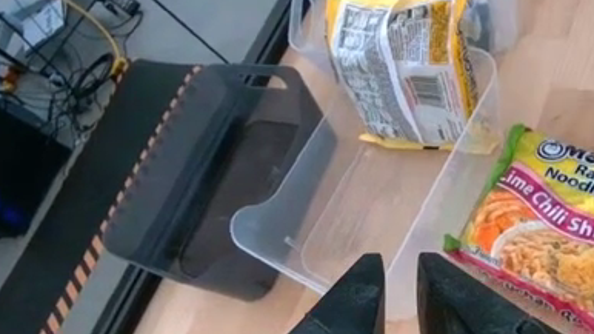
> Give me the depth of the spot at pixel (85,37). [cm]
approx. 282.2cm
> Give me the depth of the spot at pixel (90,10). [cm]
approx. 281.3cm
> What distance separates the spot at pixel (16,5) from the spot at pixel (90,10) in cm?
approx. 54.9cm
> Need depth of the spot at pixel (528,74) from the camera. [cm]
approx. 39.1cm
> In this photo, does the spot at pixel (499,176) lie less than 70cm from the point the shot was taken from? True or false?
true
